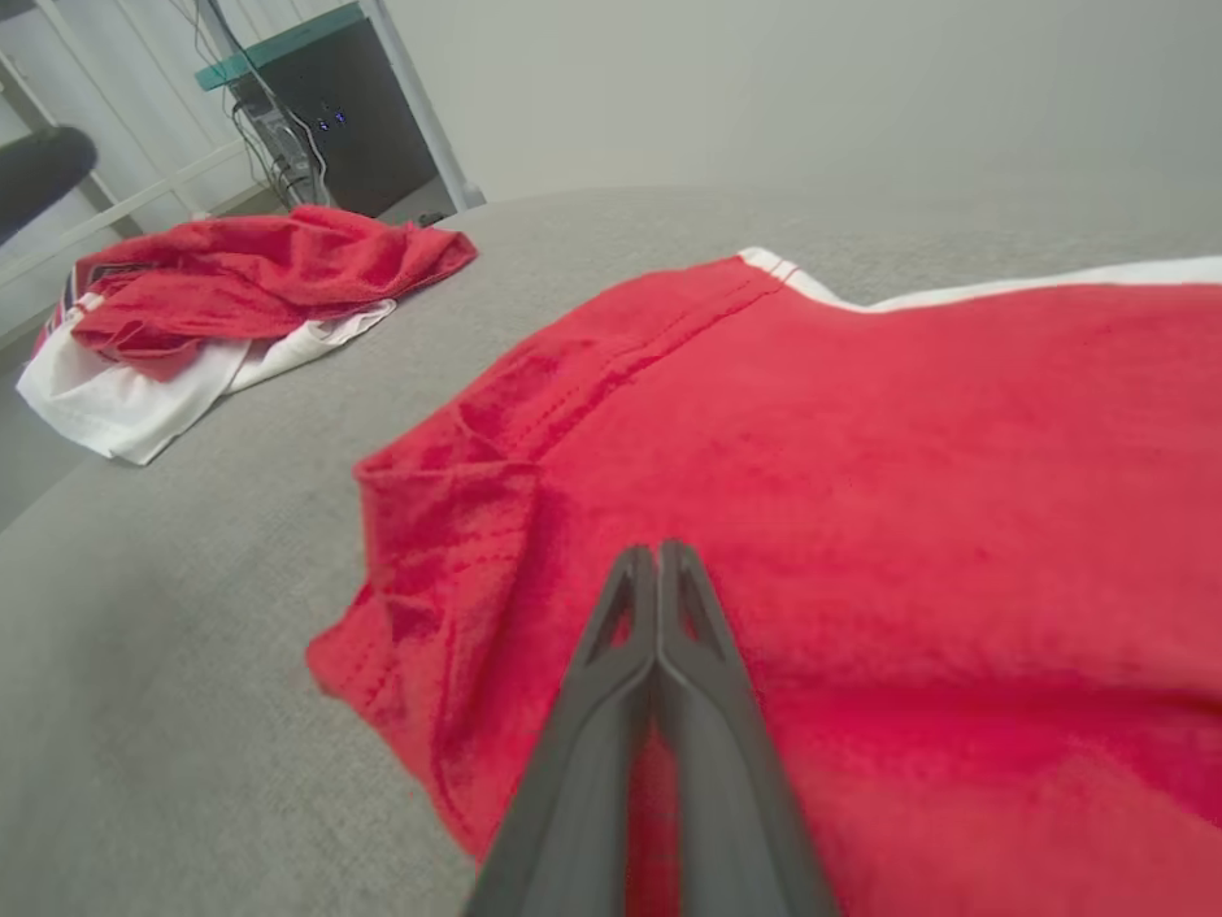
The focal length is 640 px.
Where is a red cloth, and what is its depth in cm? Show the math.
Location: (246, 276)
Edge pixels: (76, 335), (385, 224)
Size in the image = √((385 - 76)² + (335 - 224)²) = 328 px
True size ≈ 17.5 cm
Depth = focal length × true size / size in the image = 640 × 17.5 / 328 = 34.1 cm
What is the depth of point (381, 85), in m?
1.854
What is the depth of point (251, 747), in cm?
16.7
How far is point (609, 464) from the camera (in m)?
0.119
